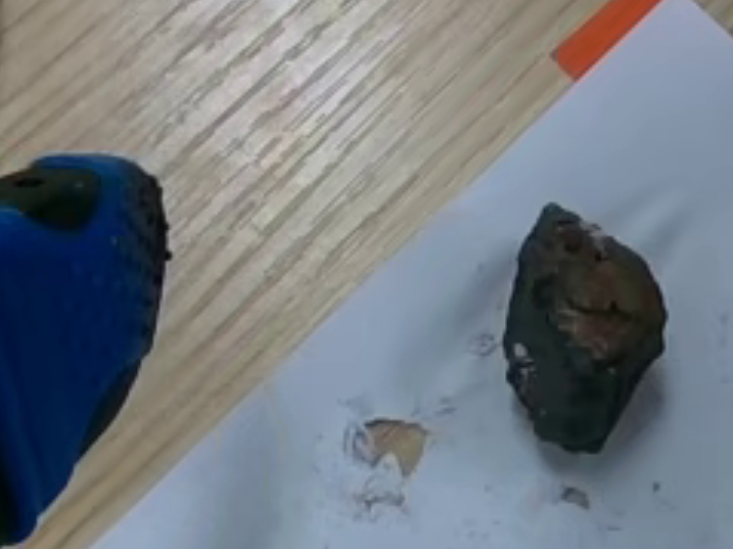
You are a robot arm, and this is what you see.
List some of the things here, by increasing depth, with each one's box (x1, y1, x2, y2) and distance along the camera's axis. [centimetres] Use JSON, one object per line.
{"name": "dark brown rock", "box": [503, 205, 669, 454], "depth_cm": 13.7}
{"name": "small brown flake", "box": [347, 417, 432, 478], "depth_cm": 15.2}

